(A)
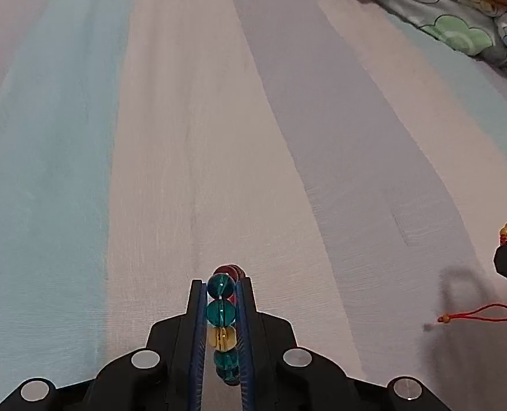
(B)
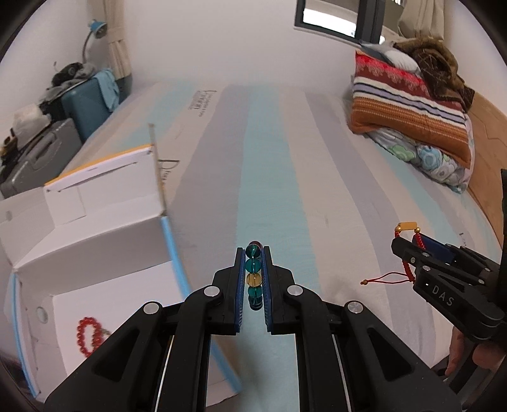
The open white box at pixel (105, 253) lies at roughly 222 millimeters from the camera.
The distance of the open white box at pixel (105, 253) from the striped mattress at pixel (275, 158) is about 488 millimeters.
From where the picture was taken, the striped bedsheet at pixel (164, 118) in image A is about 303 millimeters away.
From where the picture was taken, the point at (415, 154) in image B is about 642 millimeters away.
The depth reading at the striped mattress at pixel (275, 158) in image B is 554 millimeters.
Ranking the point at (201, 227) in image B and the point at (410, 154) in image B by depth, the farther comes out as the point at (410, 154) in image B.
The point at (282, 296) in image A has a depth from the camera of 218 millimeters.
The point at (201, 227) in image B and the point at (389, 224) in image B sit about 453 millimeters from each other.
